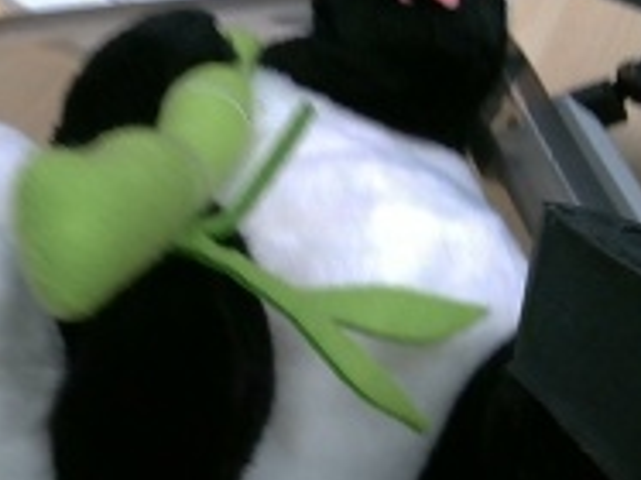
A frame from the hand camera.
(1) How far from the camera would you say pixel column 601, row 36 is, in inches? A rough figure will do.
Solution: ~16 in
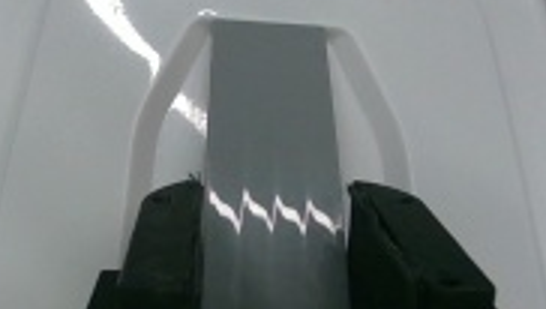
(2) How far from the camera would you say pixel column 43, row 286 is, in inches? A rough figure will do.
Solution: ~5 in
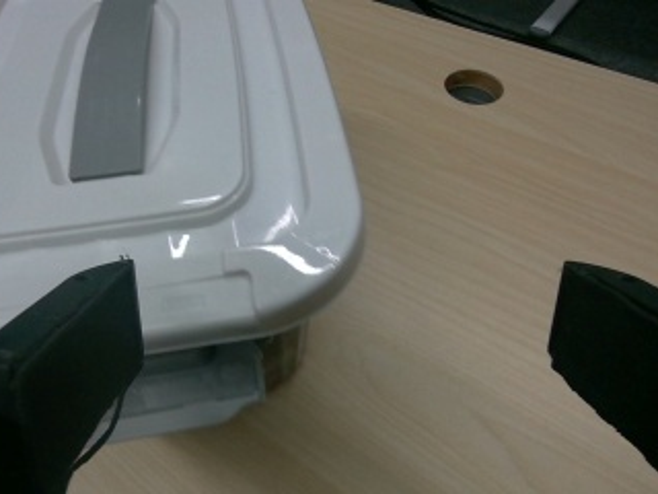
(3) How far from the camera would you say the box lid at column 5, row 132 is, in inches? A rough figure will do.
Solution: ~7 in
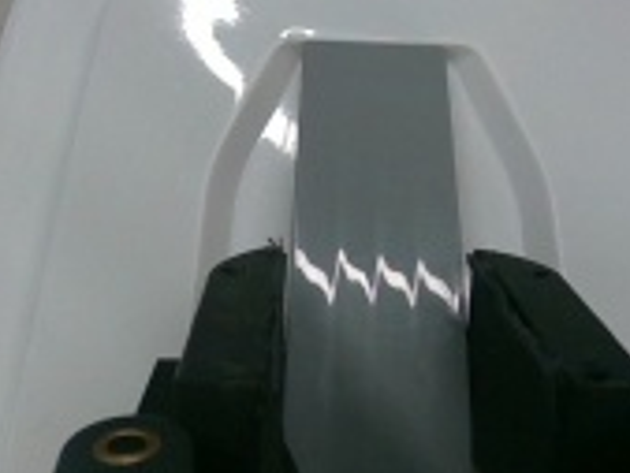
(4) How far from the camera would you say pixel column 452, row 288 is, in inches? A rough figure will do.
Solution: ~5 in
